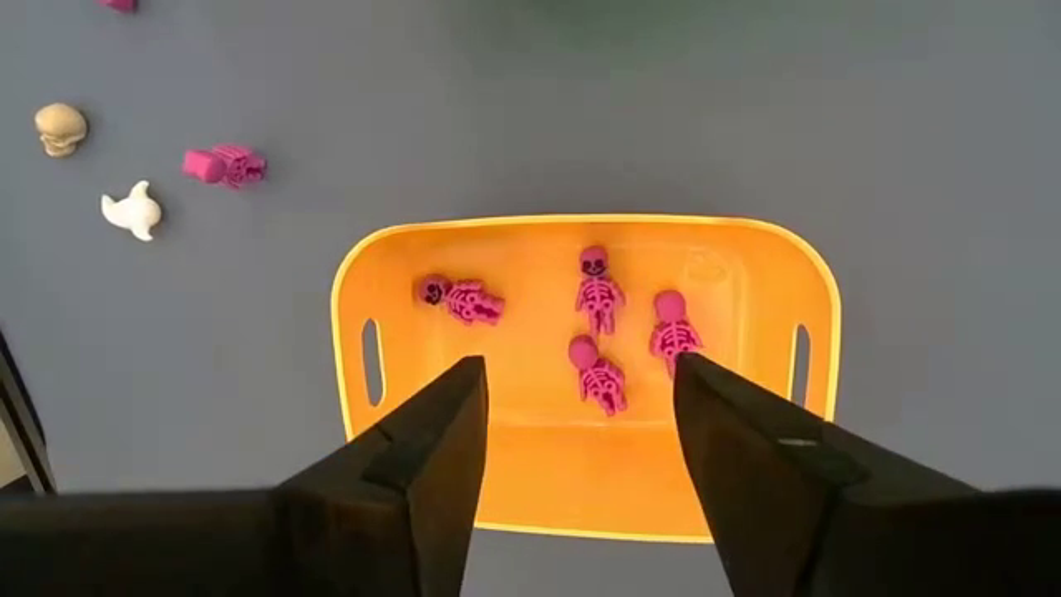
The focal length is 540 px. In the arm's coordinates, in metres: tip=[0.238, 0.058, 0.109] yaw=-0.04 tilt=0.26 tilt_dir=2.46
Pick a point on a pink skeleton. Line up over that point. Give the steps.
Pink skeleton: pixel (602, 297)
Going straight down, the gripper lands at: (609, 294)
Offset right in the image ≈ -0.002 m
Offset up in the image ≈ -0.001 m
Image right, in the arm's axes = (cos(yaw), sin(yaw)) = (cos(-0.04), sin(-0.04)) = (0.999, -0.040)
Image up, in the arm's axes = (-sin(yaw), cos(yaw)) = (0.040, 0.999)
Move = offset right * image right + offset up * image up = -0.002 * (0.999, -0.040) + (-0.001) * (0.040, 0.999) = (-0.002, -0.001) m
New position = tip + move = (0.238, 0.058) + (-0.002, -0.001) = (0.236, 0.057) m
Distance to move = sqrt((-0.002)^2 + (-0.001)^2) = 0.002 m
Already lined up (within 0.02 m)? 0.002 < 0.02, so yes
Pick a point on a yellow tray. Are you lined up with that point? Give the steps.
Yellow tray: pixel (587, 478)
Going straight down, the gripper lands at: (609, 294)
Offset right in the image ≈ -0.004 m
Offset up in the image ≈ -0.068 m
Image right, in the arm's axes = (cos(yaw), sin(yaw)) = (cos(-0.04), sin(-0.04)) = (0.999, -0.040)
Image up, in the arm's axes = (-sin(yaw), cos(yaw)) = (0.040, 0.999)
Move = offset right * image right + offset up * image up = -0.004 * (0.999, -0.040) + (-0.068) * (0.040, 0.999) = (-0.007, -0.068) m
New position = tip + move = (0.238, 0.058) + (-0.007, -0.068) = (0.231, -0.010) m
Distance to move = sqrt((-0.007)^2 + (-0.068)^2) = 0.068 m
Lined up (within 0.02 m)? 0.068 >= 0.02, so no
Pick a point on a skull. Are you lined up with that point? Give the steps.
Skull: pixel (60, 121)
Going straight down, the gripper lands at: (609, 294)
Offset right in the image ≈ -0.234 m
Offset up in the image ≈ 0.068 m
Image right, in the arm's axes = (cos(yaw), sin(yaw)) = (cos(-0.04), sin(-0.04)) = (0.999, -0.040)
Image up, in the arm's axes = (-sin(yaw), cos(yaw)) = (0.040, 0.999)
Move = offset right * image right + offset up * image up = -0.234 * (0.999, -0.040) + 0.068 * (0.040, 0.999) = (-0.231, 0.077) m
New position = tip + move = (0.238, 0.058) + (-0.231, 0.077) = (0.007, 0.135) m
Distance to move = sqrt((-0.231)^2 + 0.077^2) = 0.243 m
Lined up (within 0.02 m)? 0.243 >= 0.02, so no
